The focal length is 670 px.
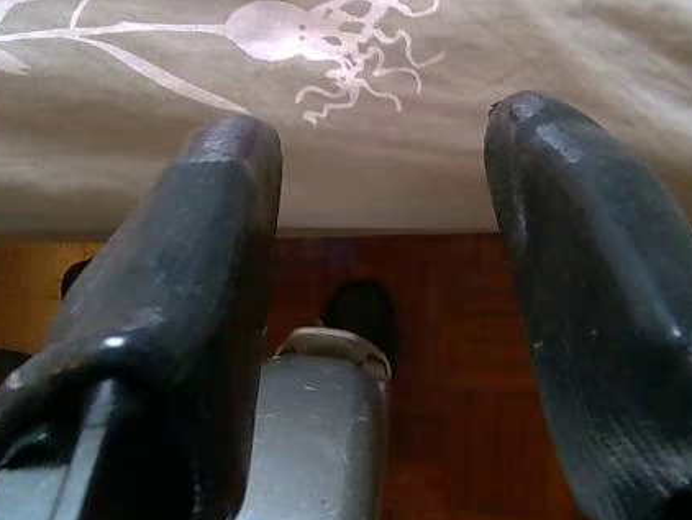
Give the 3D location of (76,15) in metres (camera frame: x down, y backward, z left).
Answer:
(-0.087, -0.227, 0.096)

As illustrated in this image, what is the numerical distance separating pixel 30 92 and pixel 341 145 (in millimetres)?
117

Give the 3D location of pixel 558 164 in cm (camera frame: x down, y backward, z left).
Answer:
(-1.1, -7.1, -2.3)

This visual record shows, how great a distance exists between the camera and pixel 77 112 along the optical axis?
9.51 inches

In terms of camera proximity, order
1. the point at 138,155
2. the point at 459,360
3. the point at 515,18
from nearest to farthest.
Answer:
the point at 515,18 < the point at 138,155 < the point at 459,360

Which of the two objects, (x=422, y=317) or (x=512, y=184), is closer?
(x=512, y=184)

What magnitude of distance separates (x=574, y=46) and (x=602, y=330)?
174 mm

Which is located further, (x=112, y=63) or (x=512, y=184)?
(x=112, y=63)

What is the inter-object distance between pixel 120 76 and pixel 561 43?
15.5cm

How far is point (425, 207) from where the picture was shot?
0.824 feet

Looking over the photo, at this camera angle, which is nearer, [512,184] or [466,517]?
[512,184]

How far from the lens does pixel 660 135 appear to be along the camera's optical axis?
21.9 centimetres

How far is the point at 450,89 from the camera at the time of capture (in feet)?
0.722

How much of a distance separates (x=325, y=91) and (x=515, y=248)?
153 mm

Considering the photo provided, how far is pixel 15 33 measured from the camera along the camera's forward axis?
23.2 centimetres

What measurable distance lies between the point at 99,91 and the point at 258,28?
0.211 ft

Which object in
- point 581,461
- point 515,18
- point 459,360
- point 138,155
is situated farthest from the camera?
point 459,360

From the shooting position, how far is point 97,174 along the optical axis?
0.258 meters

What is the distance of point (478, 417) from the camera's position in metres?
0.728

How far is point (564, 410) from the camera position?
0.073m

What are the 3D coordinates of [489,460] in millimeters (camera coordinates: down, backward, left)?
(219, -732, -157)

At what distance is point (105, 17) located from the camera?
0.742 ft

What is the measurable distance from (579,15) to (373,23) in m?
0.069
